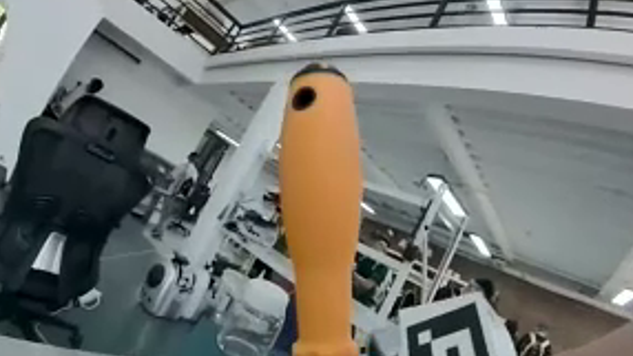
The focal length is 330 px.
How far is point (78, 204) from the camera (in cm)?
113.6
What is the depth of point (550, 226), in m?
4.177
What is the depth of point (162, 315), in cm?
233.6
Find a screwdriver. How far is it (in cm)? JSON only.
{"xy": [322, 217], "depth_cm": 10.7}
